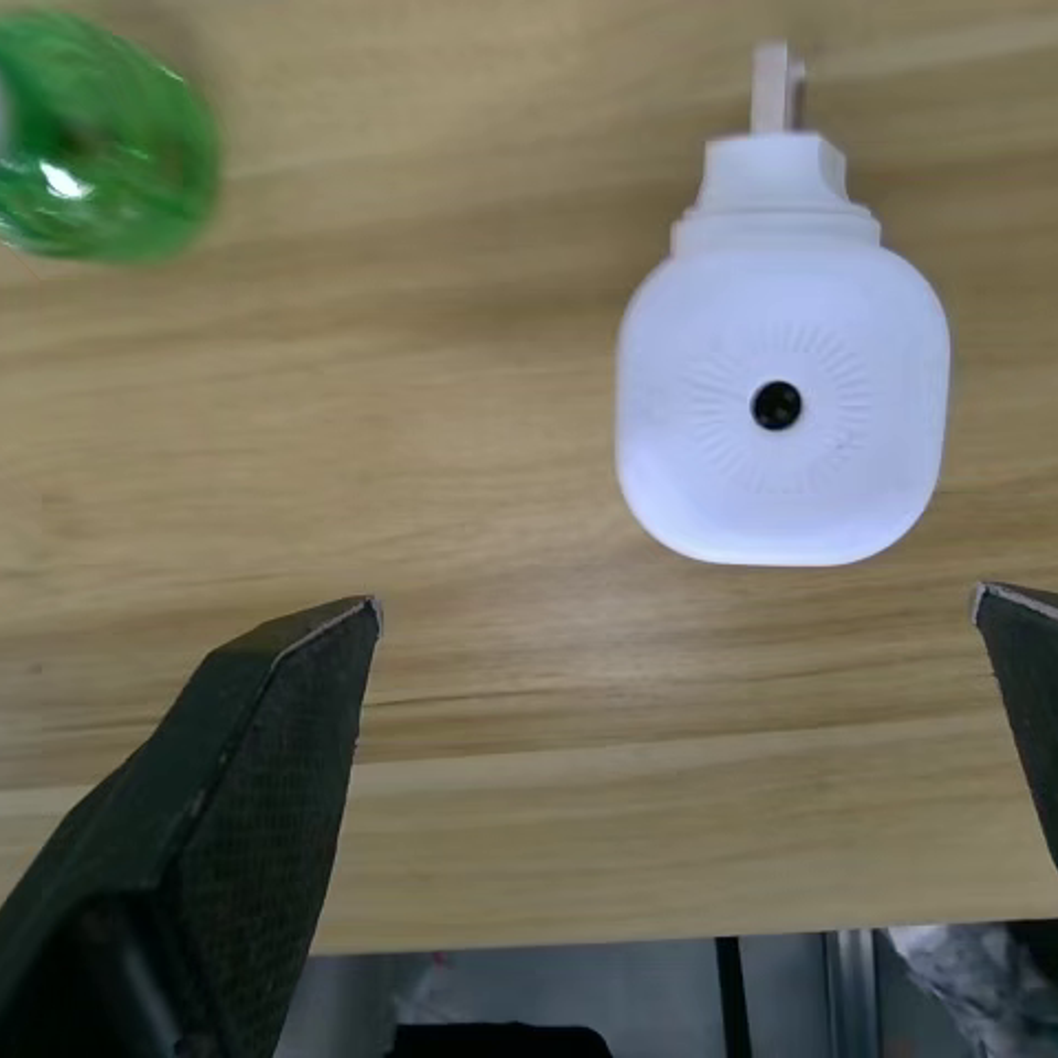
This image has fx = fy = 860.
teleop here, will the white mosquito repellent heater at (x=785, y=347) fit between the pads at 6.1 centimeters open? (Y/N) Y
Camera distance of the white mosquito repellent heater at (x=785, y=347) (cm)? 12.2
